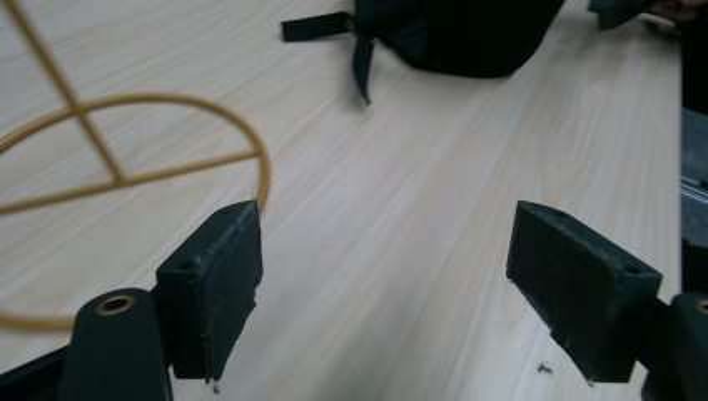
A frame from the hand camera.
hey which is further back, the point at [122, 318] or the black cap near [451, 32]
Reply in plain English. Of the pair the point at [122, 318] and the black cap near [451, 32], the one farther out is the black cap near [451, 32].
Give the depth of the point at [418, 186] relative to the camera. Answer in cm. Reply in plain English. In camera coordinates, the point at [418, 186] has a depth of 21.3 centimeters.
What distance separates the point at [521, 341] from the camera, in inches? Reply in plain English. From where the picture was taken, the point at [521, 341] is about 6.3 inches away.
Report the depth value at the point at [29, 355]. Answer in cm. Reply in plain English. The z-distance from the camera to the point at [29, 355] is 14.0 centimeters.
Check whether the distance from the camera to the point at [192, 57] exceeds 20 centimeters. Yes.
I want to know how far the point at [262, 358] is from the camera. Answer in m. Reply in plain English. The depth of the point at [262, 358] is 0.147 meters.
